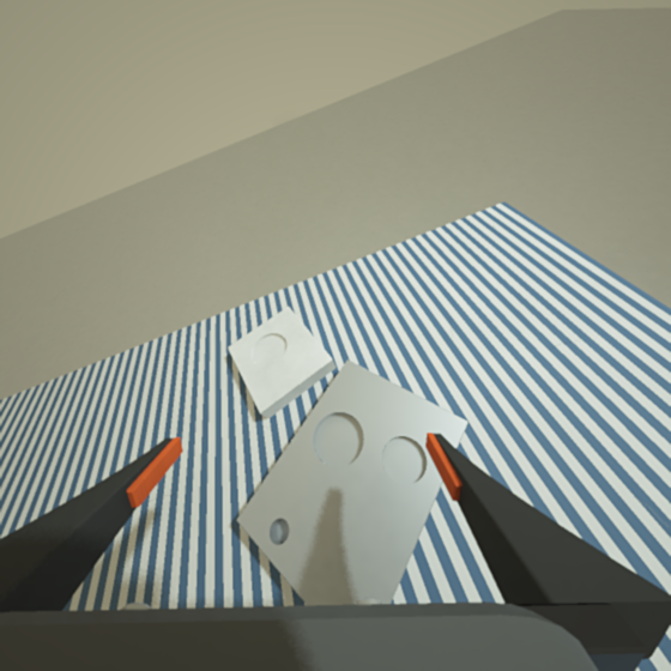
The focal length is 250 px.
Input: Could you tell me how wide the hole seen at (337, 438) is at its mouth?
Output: 3.7cm
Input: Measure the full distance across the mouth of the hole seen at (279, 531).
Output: 1.3cm
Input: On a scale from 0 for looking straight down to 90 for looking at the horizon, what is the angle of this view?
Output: 36°
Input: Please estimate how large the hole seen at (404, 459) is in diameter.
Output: 2.8cm
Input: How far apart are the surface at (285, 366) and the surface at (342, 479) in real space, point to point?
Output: 10.3cm
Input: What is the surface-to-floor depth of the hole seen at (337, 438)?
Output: 0.6cm
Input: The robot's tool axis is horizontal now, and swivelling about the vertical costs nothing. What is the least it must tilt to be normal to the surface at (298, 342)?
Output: 90°
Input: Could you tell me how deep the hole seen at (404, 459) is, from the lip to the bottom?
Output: 0.4cm
